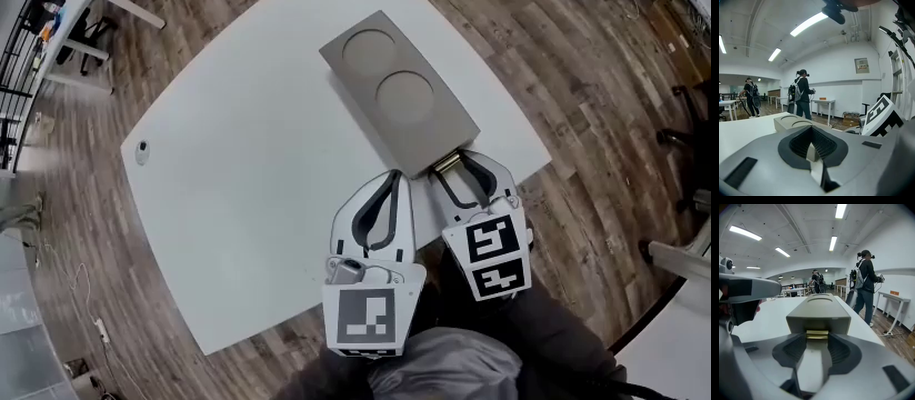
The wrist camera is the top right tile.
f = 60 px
As far as I can tell, the box near (792, 123) is 0.7 feet from the camera.
As far as I can tell, the surface at (769, 67) is 9.7 feet from the camera.
As far as I can tell, the surface at (847, 53) is 5.7 feet from the camera.
As far as I can tell, the surface at (770, 121) is 1.0 feet from the camera.
As far as I can tell, the surface at (819, 101) is 6.4 feet from the camera.
As far as I can tell, the surface at (845, 70) is 6.2 feet from the camera.
From the viewpoint of this photo, the surface at (848, 78) is 6.1 feet away.
